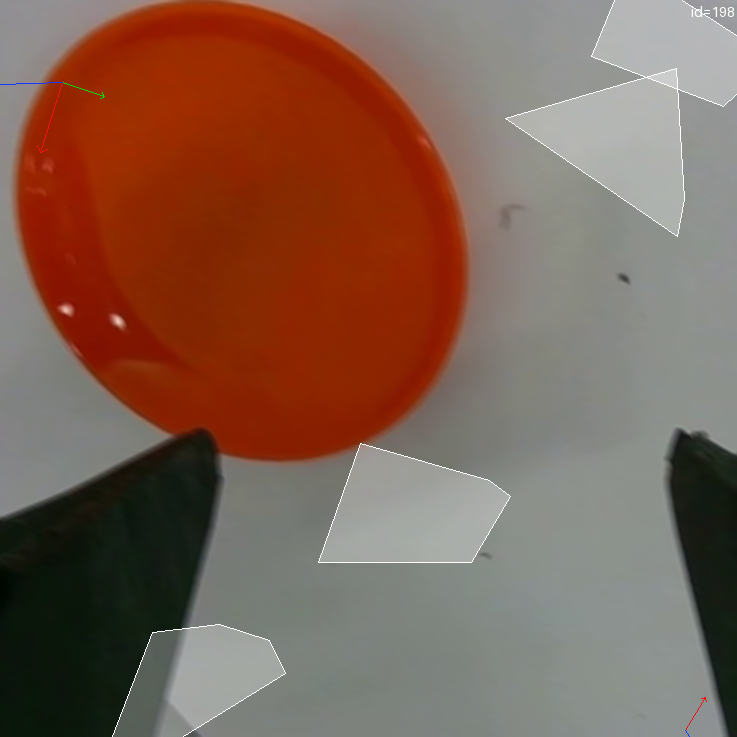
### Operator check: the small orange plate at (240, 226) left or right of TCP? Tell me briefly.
Left, that's it.

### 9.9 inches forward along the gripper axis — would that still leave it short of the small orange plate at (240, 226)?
No

